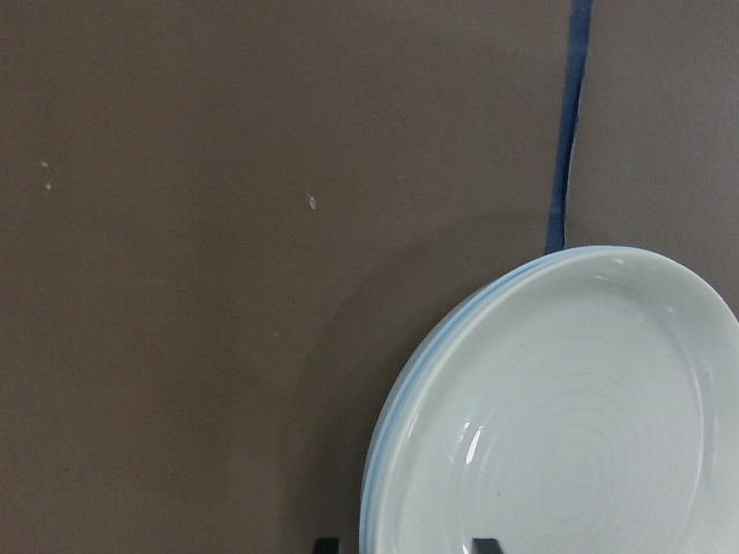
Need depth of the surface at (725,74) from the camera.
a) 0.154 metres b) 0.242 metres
b) 0.242 metres

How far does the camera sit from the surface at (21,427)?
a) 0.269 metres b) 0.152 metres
b) 0.152 metres

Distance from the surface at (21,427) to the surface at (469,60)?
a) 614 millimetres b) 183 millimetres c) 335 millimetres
b) 183 millimetres

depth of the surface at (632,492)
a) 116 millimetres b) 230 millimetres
b) 230 millimetres

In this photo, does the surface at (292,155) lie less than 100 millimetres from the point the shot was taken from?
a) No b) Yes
a) No

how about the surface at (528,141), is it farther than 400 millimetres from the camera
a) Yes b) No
b) No

